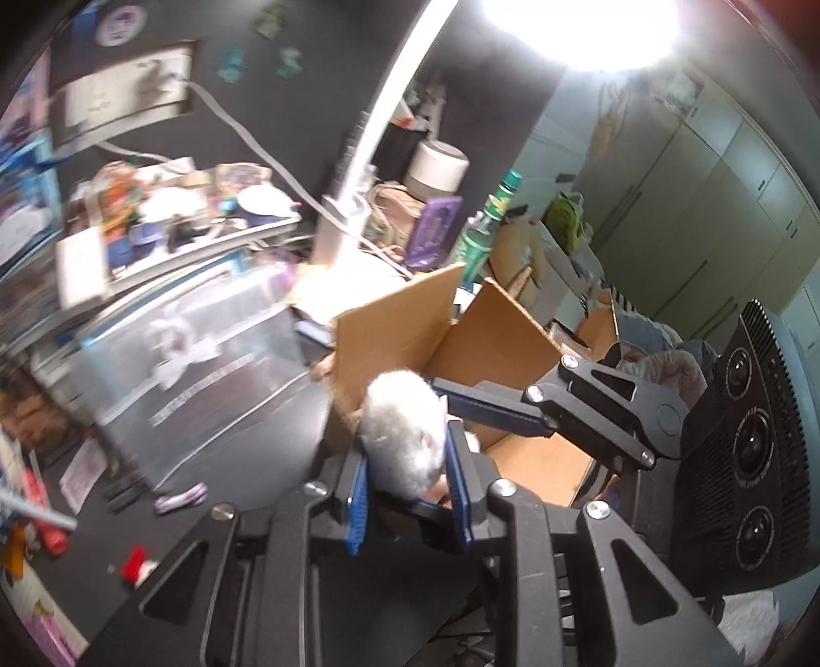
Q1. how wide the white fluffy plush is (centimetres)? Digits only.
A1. 2.9

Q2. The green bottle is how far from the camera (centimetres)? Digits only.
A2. 42.8

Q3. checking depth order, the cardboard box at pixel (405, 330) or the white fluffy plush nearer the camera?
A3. white fluffy plush

